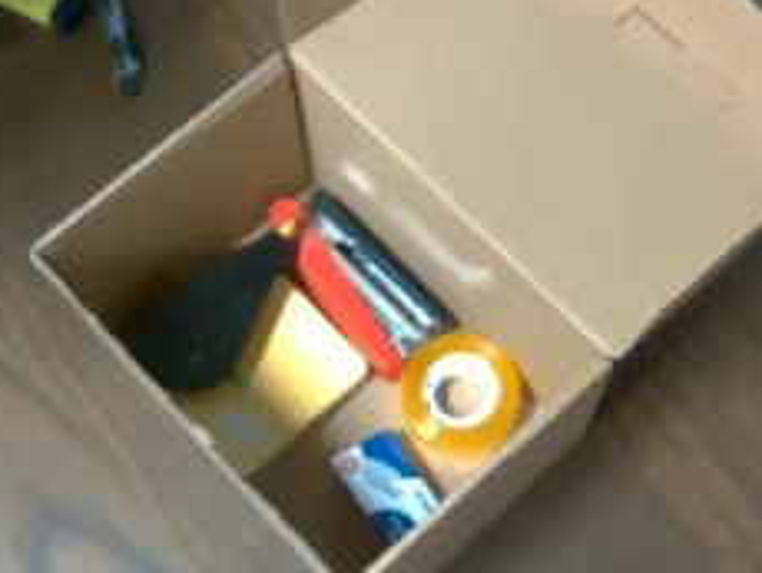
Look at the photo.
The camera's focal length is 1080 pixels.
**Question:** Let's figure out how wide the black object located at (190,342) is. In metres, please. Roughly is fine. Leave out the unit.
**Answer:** 0.04

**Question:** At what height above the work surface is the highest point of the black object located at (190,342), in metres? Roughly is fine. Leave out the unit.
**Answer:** 0.04

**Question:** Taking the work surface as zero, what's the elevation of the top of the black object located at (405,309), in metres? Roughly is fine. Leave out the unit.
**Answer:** 0.02

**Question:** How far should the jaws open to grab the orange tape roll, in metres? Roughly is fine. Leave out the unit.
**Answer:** 0.05

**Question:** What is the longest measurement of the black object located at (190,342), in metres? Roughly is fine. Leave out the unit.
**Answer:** 0.07

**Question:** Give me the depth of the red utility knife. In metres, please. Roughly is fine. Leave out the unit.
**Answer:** 0.51

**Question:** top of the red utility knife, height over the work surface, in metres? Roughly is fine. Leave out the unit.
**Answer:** 0.03

